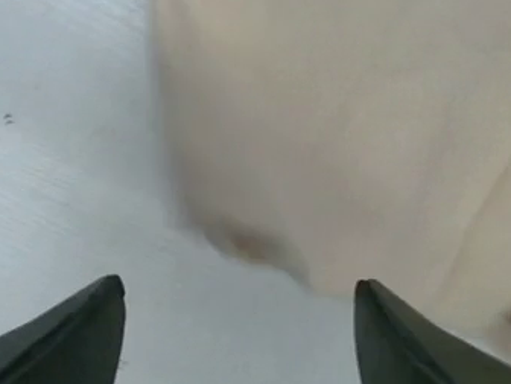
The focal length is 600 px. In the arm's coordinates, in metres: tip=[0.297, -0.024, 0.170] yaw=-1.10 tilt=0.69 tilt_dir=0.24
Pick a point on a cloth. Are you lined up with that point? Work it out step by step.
Cloth: pixel (455, 70)
Going straight down, the gripper lands at: (199, 191)
Offset right in the image ≈ 0.125 m
Offset up in the image ≈ 0.059 m
Image right, in the arm's axes = (cos(yaw), sin(yaw)) = (cos(-1.10), sin(-1.10)) = (0.454, -0.891)
Image up, in the arm's axes = (-sin(yaw), cos(yaw)) = (0.891, 0.454)
Move = offset right * image right + offset up * image up = 0.125 * (0.454, -0.891) + 0.059 * (0.891, 0.454) = (0.109, -0.085) m
New position = tip + move = (0.297, -0.024) + (0.109, -0.085) = (0.406, -0.109) m
Length of the move = sqrt(0.109^2 + (-0.085)^2) = 0.138 m
Lined up (within 0.02 m)? 0.138 >= 0.02, so no
